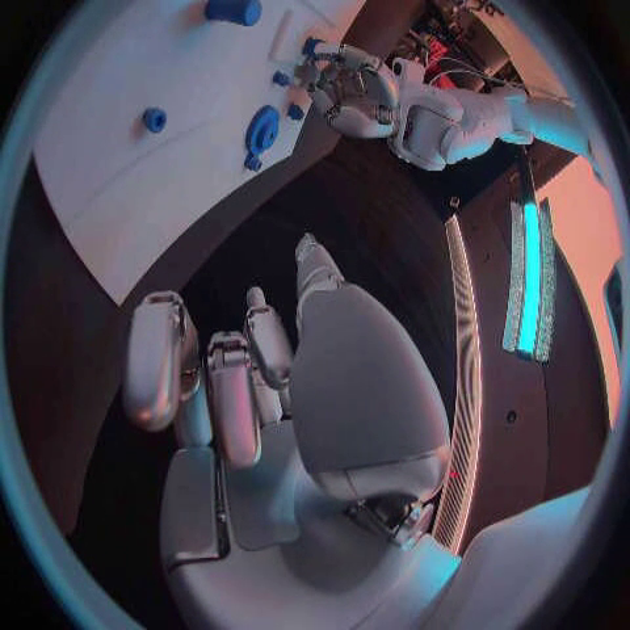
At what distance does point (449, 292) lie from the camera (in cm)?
138.5

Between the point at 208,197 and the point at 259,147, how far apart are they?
3.57 inches

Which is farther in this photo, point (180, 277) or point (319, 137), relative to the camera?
point (319, 137)

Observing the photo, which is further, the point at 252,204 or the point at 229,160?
the point at 252,204

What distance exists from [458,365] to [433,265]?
73.2cm

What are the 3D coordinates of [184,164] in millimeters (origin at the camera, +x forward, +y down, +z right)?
(124, -120, -127)

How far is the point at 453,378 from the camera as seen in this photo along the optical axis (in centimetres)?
106.4

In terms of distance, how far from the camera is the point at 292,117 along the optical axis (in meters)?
0.219

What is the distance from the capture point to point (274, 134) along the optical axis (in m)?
0.203

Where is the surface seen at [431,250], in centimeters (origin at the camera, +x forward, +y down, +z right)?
(142.2, -50.0, 115.4)

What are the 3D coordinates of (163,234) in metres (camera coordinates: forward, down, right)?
(0.153, -0.075, -0.171)

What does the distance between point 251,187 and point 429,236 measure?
1861mm

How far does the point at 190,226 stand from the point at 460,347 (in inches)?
68.83

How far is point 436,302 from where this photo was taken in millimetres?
1189

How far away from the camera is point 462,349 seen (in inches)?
44.83

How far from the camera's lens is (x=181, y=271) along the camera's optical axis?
237 millimetres

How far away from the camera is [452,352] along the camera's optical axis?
113.9 centimetres

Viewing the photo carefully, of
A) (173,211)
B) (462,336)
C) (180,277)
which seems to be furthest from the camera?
(462,336)

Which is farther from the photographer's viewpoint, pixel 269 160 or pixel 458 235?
pixel 458 235

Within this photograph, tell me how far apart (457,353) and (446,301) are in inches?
15.15

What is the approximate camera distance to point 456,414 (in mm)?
949

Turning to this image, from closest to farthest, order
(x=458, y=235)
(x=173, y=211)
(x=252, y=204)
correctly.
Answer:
(x=173, y=211), (x=252, y=204), (x=458, y=235)

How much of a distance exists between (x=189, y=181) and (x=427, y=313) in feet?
4.392
